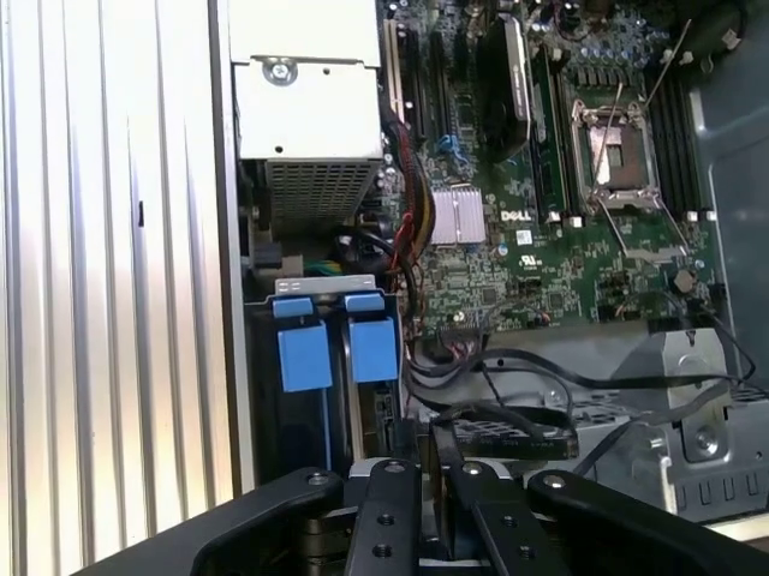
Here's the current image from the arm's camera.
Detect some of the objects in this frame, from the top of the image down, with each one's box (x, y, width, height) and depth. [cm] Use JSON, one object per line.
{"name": "green motherboard", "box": [398, 1, 319, 335], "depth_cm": 38.9}
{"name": "silver heatsink", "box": [431, 186, 56, 59], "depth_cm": 36.8}
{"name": "black cable", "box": [335, 227, 84, 92], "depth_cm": 27.7}
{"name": "black cable", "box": [332, 238, 60, 38], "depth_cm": 30.3}
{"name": "black cable", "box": [478, 298, 69, 51], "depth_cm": 36.5}
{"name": "black cable", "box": [409, 342, 58, 36], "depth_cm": 34.9}
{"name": "black cable", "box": [403, 370, 48, 43], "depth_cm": 35.8}
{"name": "black cable", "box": [573, 383, 156, 93], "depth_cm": 26.5}

